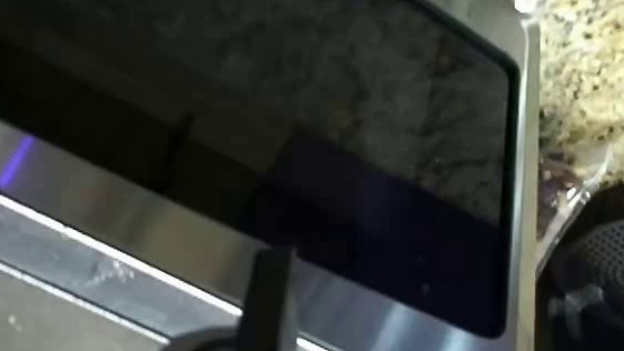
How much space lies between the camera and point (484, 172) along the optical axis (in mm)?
347

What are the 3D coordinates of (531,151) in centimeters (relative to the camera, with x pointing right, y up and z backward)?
(10.3, 1.1, -37.6)

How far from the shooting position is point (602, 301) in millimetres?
589

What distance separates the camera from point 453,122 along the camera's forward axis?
361 millimetres

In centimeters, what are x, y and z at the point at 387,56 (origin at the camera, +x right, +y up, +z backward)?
(3.5, 5.4, -37.2)

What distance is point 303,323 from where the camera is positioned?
0.246 m

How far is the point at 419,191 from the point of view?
0.322 metres

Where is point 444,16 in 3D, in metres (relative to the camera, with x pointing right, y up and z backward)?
(0.066, 0.080, -0.406)

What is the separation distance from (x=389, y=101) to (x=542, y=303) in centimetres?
30.9

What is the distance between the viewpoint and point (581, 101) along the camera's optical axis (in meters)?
0.513

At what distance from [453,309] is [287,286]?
0.156 meters

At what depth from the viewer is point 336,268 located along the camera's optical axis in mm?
275

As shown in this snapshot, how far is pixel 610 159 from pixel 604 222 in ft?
0.168

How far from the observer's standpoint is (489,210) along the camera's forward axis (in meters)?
0.332

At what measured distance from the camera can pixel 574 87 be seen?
0.507 m
